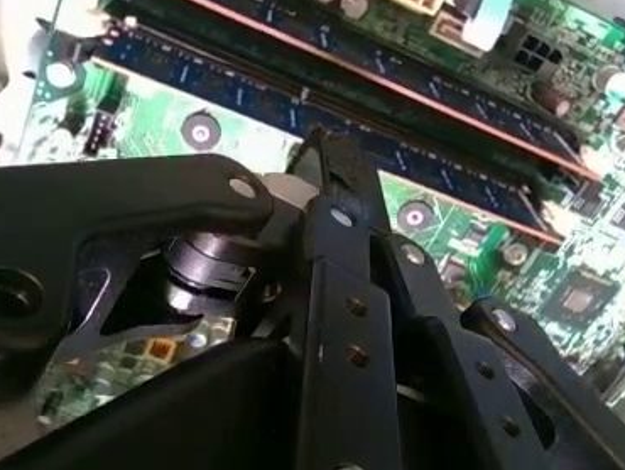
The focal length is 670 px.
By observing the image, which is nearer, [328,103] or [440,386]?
[440,386]

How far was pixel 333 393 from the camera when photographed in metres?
0.075

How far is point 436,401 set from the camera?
90mm

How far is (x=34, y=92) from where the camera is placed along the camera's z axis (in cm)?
19.5

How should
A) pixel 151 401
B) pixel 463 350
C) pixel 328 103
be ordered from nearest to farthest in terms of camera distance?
pixel 151 401
pixel 463 350
pixel 328 103

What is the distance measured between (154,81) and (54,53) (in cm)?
4.8

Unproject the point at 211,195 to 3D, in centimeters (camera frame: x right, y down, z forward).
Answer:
(-1.6, -0.6, 10.4)

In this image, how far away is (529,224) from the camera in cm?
18.9

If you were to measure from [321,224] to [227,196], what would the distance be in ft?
0.055

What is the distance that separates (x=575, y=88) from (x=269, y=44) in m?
0.093

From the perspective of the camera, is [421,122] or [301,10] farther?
[421,122]

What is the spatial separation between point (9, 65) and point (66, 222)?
142mm

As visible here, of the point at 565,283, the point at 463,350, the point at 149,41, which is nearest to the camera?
the point at 463,350

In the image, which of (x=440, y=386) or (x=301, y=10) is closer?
(x=440, y=386)

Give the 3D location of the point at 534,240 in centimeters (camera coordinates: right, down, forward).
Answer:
(7.6, 0.2, 22.9)

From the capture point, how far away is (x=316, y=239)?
0.353 feet

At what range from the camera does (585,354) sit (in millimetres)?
257

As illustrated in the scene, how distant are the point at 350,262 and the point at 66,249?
4.4 cm

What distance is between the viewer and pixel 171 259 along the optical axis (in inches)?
4.18

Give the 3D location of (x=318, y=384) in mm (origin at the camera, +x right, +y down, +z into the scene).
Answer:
(1, 16, 75)

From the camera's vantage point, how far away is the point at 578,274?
0.779 feet

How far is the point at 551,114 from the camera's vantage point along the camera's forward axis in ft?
0.635
